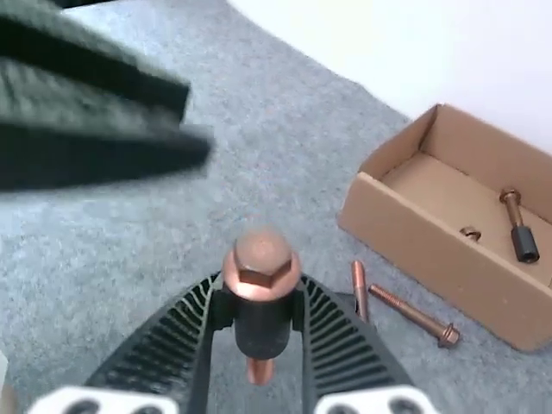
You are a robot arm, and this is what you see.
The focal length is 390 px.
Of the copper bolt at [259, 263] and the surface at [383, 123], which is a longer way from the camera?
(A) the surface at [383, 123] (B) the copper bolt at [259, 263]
A
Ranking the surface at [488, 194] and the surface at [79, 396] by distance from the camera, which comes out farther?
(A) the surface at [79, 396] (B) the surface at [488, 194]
B
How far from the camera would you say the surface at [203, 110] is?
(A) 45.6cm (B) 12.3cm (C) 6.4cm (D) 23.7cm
A
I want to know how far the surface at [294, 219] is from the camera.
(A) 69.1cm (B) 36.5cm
B
